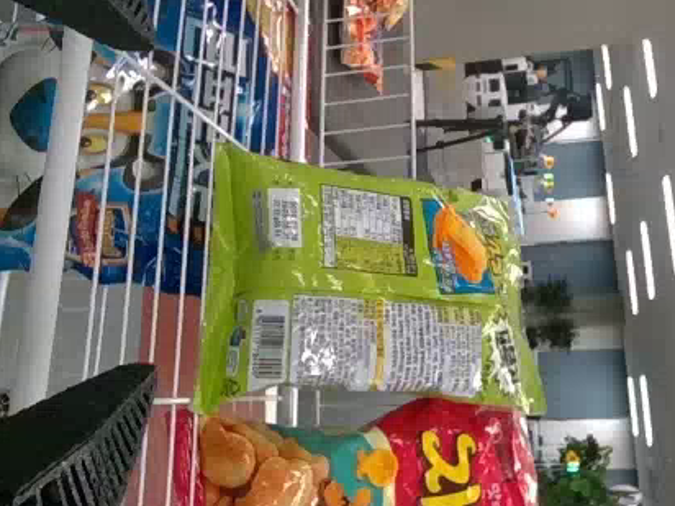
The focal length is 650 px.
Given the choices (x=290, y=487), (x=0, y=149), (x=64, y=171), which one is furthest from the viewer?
(x=0, y=149)

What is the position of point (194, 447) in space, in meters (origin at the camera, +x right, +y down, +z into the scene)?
(-0.077, 0.106, 0.372)

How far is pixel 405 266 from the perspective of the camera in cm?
42.0

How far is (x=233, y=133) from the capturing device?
50.7cm

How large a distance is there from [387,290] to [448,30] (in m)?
2.173

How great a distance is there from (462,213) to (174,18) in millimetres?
269

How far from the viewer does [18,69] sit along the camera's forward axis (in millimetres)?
495

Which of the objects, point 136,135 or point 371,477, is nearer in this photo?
point 371,477

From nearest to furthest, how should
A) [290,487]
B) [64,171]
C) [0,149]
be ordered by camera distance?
1. [64,171]
2. [290,487]
3. [0,149]

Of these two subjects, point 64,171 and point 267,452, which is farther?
point 267,452

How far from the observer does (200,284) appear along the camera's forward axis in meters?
0.474

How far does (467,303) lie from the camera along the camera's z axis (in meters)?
0.429

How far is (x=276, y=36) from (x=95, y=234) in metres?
0.217

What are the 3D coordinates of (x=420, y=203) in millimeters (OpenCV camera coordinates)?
(58, -34, 444)

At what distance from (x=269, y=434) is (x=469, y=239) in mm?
186

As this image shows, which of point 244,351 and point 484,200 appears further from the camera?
point 484,200

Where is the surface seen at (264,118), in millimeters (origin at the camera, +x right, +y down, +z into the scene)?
(-57, -107, 516)

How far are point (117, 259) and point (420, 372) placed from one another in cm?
22.6

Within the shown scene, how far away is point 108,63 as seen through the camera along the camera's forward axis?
498 mm

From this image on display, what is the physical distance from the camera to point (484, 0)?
218.8cm

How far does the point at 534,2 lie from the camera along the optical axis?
2.182m

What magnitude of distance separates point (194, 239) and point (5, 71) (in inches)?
7.53

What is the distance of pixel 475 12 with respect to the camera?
2254mm
